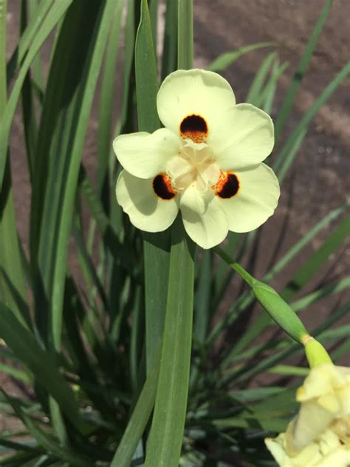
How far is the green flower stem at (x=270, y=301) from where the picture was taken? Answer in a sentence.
I'd say 24.9 centimeters.
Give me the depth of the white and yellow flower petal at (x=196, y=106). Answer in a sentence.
Its depth is about 25.9 centimeters.
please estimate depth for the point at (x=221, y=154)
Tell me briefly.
Maybe 26.3 centimeters.
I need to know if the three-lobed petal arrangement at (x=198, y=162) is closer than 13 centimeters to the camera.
No
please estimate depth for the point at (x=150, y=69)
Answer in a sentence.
It's about 25.4 centimeters away.
